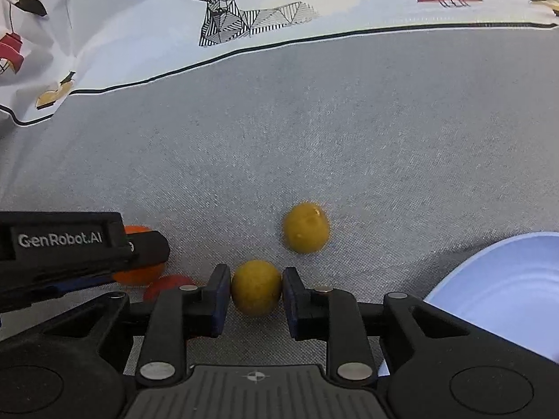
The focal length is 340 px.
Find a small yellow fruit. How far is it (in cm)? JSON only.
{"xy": [305, 227], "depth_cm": 18.3}
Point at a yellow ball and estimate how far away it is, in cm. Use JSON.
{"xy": [256, 286], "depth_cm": 12.9}
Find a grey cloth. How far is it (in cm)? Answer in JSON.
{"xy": [435, 146], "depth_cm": 20.3}
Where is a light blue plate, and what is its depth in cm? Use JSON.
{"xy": [529, 288], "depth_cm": 13.7}
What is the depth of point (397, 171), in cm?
20.3
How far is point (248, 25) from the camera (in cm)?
32.1
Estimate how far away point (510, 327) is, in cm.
13.3
